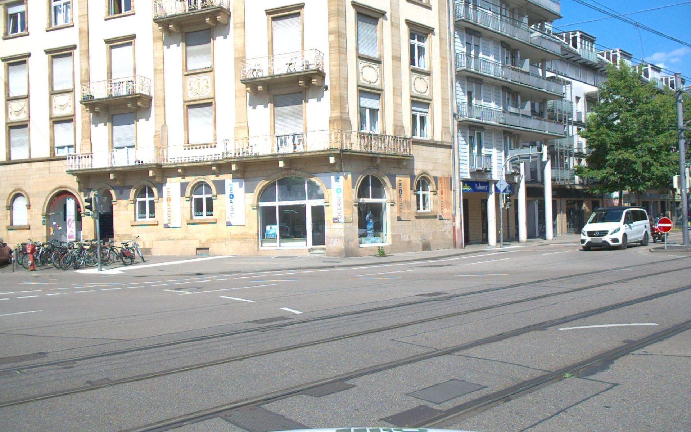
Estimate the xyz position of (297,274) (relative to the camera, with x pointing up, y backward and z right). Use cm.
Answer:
(-202, -1983, -182)

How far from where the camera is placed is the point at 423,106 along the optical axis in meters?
31.6

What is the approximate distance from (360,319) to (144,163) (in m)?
24.8

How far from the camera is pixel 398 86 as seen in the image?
2984cm

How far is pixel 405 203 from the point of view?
98.1 feet

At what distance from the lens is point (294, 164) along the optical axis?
91.2ft

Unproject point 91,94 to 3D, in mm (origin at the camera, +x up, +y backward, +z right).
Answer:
(6235, -32318, -14435)

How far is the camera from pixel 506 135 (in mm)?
37819

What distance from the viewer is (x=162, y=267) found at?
996 inches

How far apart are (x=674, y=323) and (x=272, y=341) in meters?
5.44

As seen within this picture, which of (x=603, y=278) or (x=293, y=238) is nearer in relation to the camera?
(x=603, y=278)

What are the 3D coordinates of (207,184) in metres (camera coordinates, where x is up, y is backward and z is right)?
(1.39, -29.76, -7.35)

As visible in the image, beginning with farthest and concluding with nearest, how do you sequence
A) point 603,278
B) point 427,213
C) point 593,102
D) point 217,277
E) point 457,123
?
point 593,102, point 457,123, point 427,213, point 217,277, point 603,278

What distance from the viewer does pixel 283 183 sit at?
92.7 ft

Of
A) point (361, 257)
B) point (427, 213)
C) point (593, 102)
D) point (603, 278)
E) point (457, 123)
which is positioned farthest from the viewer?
point (593, 102)

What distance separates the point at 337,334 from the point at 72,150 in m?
30.3

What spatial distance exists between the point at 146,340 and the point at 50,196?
96.5 ft

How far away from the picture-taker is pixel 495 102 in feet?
121

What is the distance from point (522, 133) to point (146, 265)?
25.5m

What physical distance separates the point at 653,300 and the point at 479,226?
32.2 metres

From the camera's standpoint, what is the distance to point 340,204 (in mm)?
26954

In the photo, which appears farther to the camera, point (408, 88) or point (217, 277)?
point (408, 88)

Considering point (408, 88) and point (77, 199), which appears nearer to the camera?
point (408, 88)
